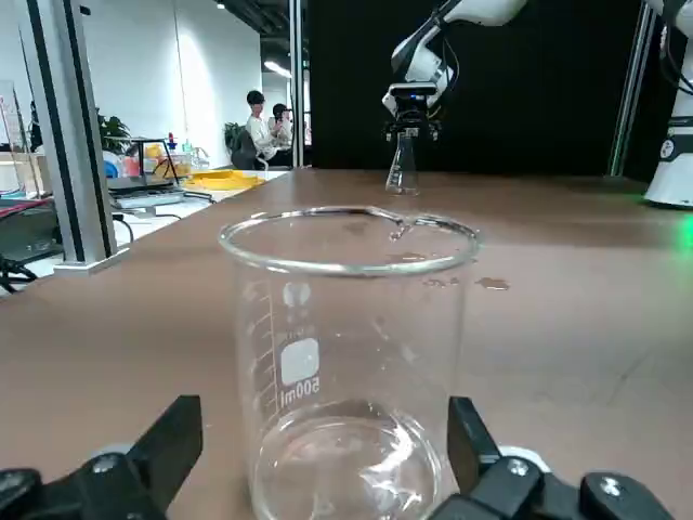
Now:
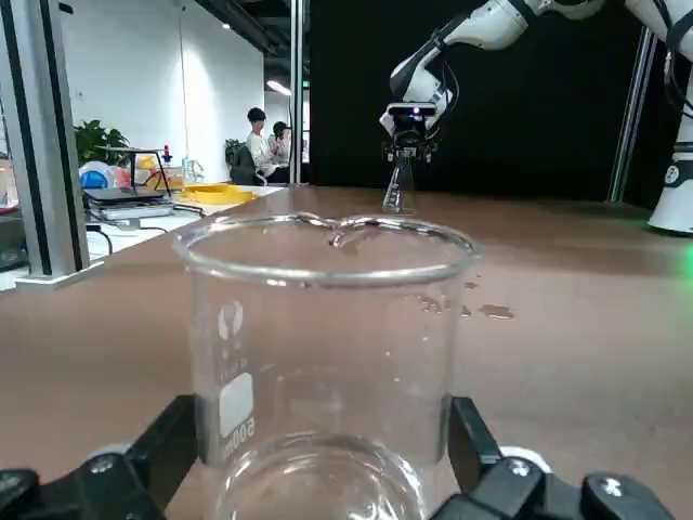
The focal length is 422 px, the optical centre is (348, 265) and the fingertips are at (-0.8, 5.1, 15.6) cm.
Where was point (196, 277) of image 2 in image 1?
[237, 270]
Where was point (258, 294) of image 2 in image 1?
[291, 284]
